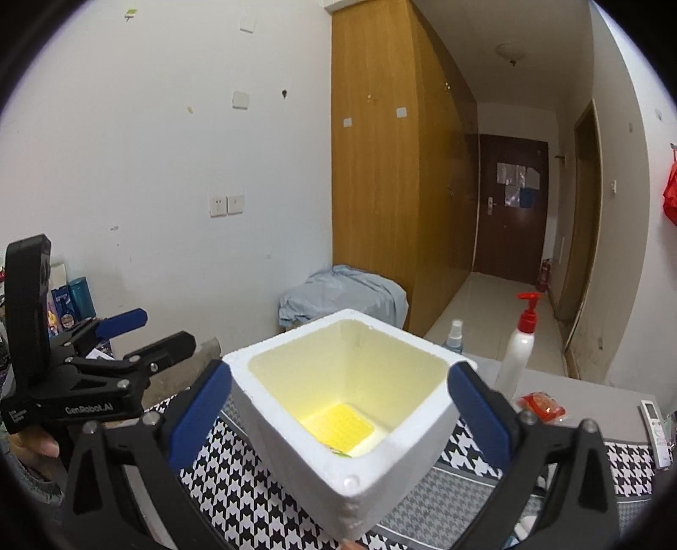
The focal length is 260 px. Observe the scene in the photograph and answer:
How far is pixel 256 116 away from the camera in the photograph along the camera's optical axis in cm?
103.7

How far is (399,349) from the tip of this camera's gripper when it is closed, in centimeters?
15.3

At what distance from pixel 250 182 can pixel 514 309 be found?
106.88 inches

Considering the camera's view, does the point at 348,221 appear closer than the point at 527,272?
Yes

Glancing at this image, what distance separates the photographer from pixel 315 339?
28.4cm

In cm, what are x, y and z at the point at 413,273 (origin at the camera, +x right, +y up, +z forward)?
(42.5, 8.5, 143.9)

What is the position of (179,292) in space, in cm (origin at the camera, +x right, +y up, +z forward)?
(-69.1, -1.8, 97.2)

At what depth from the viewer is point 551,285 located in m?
2.472

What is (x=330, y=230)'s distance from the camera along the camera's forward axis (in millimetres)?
1690

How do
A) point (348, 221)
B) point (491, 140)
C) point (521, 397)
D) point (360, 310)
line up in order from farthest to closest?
1. point (491, 140)
2. point (348, 221)
3. point (360, 310)
4. point (521, 397)

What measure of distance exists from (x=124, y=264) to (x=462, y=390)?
1103 mm

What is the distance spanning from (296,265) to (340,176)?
2.064ft

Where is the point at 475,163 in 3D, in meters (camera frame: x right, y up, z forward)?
(1.759, 1.613, 2.734)

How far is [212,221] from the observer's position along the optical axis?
40.51 inches

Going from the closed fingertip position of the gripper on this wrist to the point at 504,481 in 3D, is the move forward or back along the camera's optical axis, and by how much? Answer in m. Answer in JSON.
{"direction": "back", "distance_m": 0.088}

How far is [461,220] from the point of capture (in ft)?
7.618

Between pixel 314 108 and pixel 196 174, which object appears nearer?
pixel 196 174

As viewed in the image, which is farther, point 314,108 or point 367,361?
point 314,108

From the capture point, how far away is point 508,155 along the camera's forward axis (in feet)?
8.752

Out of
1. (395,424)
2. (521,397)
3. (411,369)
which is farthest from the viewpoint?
(521,397)

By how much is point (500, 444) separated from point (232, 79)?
142.4 centimetres

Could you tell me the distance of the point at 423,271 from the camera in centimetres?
157.6

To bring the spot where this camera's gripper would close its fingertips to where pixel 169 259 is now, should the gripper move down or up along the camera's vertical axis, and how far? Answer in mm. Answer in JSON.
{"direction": "up", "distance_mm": 152}

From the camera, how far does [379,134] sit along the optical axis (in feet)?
4.226

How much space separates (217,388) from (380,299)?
1.280 meters

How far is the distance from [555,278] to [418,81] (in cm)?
273.9

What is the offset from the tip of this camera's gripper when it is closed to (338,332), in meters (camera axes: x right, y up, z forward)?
(-0.002, -0.016, 0.178)
